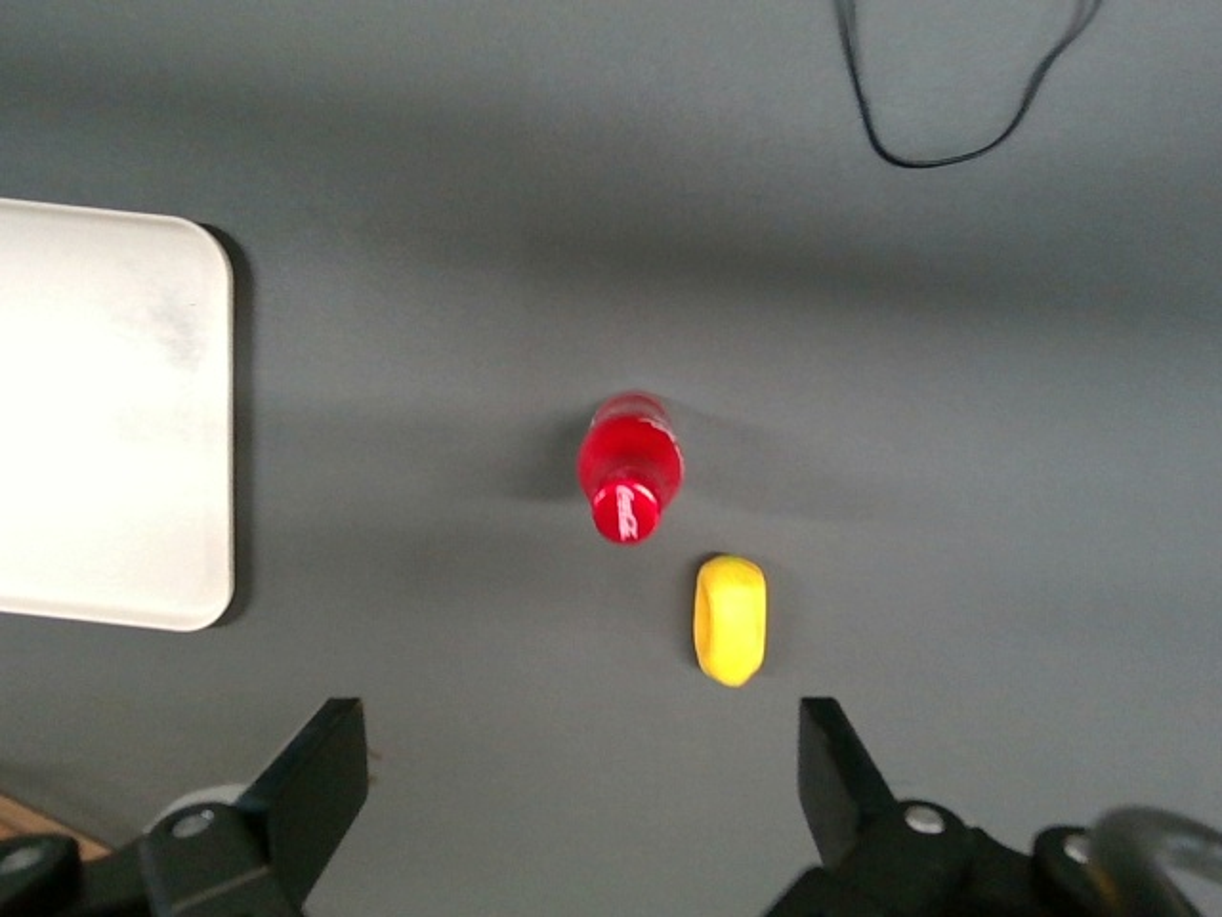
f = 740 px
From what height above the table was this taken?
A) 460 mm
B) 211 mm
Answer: A
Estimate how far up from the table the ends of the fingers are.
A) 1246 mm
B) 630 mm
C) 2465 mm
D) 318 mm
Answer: D
